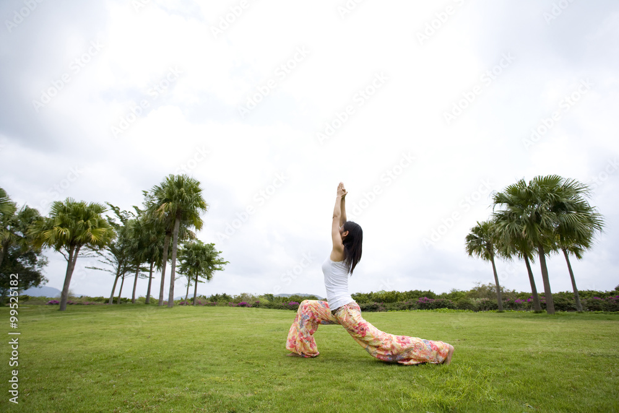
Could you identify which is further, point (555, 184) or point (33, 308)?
point (33, 308)

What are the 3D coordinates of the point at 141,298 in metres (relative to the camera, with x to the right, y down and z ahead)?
(-22.68, 12.36, 41.28)

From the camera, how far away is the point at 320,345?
6.48m

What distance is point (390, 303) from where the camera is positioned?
26.7 meters

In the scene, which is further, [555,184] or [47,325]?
[555,184]

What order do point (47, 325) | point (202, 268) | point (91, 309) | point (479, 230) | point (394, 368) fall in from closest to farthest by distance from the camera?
point (394, 368) < point (47, 325) < point (91, 309) < point (479, 230) < point (202, 268)

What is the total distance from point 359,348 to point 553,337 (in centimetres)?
488

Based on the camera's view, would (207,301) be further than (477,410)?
Yes

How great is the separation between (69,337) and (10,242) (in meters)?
20.8

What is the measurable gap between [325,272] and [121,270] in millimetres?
30315

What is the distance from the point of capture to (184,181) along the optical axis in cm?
2248

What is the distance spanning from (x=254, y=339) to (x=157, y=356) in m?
2.56

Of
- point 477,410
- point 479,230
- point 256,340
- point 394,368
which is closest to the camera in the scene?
point 477,410

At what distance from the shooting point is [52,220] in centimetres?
2000

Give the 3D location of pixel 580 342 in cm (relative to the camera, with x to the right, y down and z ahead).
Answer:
(560, 280, 632)

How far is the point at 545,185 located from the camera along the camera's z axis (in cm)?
1706

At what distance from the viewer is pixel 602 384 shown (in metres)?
3.33

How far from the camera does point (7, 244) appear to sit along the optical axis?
22.0 metres

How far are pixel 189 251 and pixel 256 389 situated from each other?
100 feet

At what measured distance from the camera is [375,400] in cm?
297

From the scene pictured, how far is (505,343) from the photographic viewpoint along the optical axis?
251 inches

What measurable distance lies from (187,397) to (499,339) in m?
6.85

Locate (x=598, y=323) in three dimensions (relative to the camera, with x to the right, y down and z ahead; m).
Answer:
(10.39, 4.20, 10.98)
